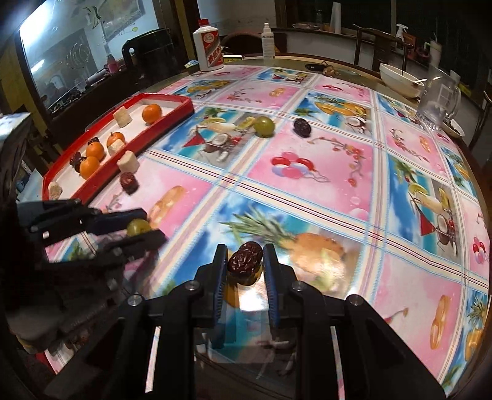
How wide does the green fruit at (263,125) measure (m)?
=> 0.026 metres.
Tell which is farther away: the dark fruit at (301,125) or the tray at (178,111).
=> The tray.
